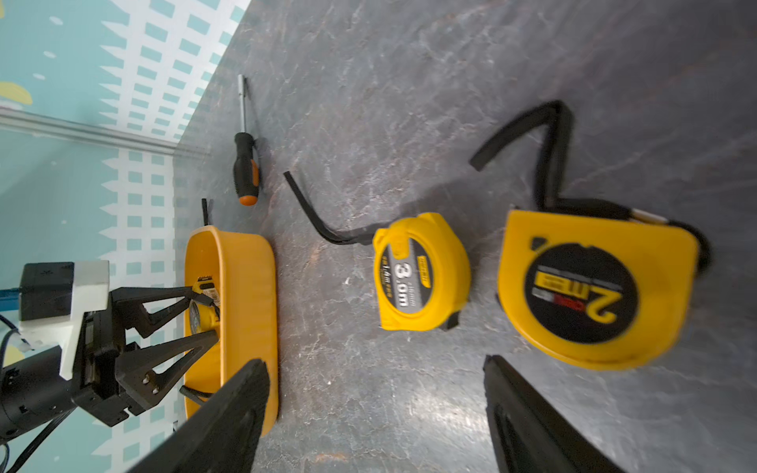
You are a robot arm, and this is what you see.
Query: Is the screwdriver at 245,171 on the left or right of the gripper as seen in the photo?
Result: left
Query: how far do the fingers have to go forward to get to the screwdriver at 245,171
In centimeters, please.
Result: 27.4
